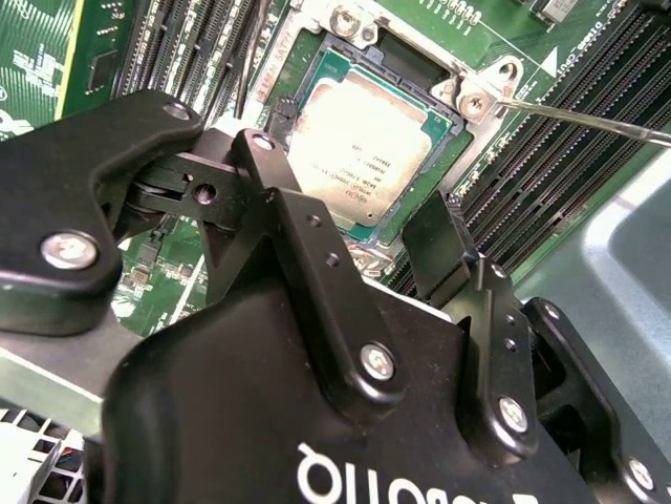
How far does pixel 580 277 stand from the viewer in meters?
0.151

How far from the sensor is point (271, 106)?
0.134 metres

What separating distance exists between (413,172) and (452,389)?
79mm

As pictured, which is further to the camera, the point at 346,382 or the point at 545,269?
the point at 545,269

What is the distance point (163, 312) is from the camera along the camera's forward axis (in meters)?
0.188

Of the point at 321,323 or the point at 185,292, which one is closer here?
the point at 321,323

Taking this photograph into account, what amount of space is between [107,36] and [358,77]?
69 millimetres

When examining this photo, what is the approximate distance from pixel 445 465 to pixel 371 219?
96 mm

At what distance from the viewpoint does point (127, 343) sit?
0.064 meters

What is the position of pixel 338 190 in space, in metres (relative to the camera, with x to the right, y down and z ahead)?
(0.002, -0.021, 0.143)

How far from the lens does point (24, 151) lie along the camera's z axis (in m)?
0.069

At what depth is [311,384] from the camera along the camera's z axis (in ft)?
0.216

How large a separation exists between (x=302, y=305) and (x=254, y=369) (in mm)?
16

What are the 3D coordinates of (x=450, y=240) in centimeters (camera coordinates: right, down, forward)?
(3.7, -0.3, 13.2)

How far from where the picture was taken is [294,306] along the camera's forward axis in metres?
0.077

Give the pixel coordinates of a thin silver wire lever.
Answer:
(587, 120)

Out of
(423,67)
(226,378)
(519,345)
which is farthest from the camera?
(423,67)

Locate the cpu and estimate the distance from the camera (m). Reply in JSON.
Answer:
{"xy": [371, 137], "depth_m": 0.133}

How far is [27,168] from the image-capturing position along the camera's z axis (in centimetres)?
6.7
